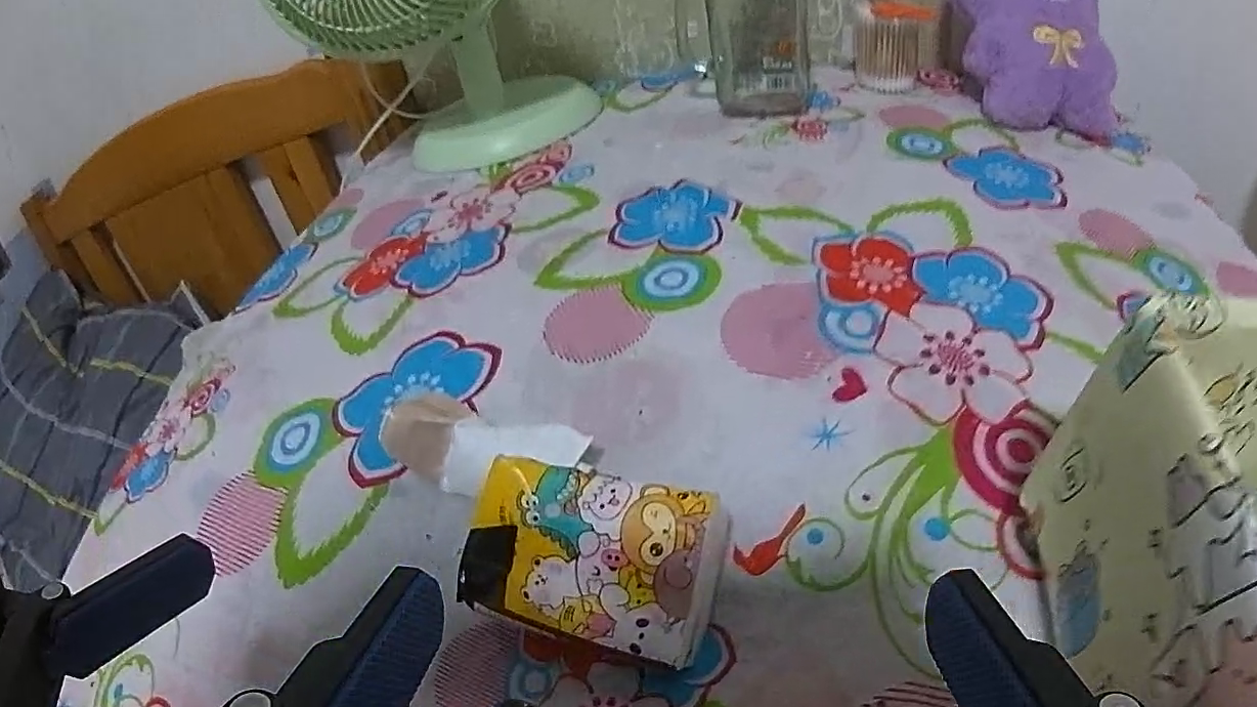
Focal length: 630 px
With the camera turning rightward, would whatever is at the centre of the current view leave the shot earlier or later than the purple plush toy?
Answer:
earlier
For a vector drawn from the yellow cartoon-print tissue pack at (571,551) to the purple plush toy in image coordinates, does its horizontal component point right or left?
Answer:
right
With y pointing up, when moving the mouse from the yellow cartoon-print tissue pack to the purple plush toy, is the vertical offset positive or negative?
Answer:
positive
